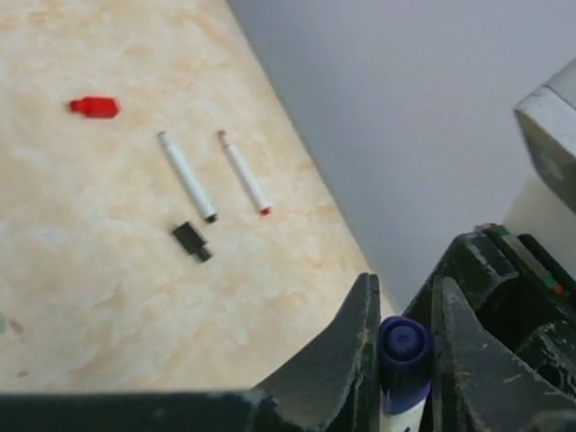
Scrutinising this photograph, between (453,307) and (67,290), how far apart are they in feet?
1.07

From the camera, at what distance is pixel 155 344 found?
41.8cm

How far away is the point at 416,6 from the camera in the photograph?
24.83 inches

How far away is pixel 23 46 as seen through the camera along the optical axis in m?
0.46

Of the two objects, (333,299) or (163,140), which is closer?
(163,140)

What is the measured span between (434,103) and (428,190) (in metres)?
0.10

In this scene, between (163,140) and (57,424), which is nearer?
(57,424)

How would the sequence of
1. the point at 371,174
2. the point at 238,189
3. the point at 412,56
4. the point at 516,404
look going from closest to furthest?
the point at 516,404 < the point at 238,189 < the point at 412,56 < the point at 371,174

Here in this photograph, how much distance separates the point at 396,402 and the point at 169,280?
340mm

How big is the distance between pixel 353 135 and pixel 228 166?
20.7 centimetres

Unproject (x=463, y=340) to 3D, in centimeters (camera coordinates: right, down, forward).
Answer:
(3.0, 2.1, 9.7)

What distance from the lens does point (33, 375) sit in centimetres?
35.8

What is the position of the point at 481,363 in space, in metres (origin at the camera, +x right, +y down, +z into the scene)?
(0.030, 0.023, 0.087)

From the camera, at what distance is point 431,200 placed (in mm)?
658

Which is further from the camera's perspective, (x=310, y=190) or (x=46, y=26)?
(x=310, y=190)

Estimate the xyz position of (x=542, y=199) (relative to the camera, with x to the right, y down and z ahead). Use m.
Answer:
(0.077, -0.005, 0.168)

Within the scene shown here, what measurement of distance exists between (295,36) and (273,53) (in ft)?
0.13

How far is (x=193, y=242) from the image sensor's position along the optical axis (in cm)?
46.8

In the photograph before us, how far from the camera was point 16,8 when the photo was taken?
18.76 inches

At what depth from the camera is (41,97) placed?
17.81 inches

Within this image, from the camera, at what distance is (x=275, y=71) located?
0.76 m

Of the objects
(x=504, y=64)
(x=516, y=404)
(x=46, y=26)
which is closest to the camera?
(x=516, y=404)

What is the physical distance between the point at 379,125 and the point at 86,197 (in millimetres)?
357
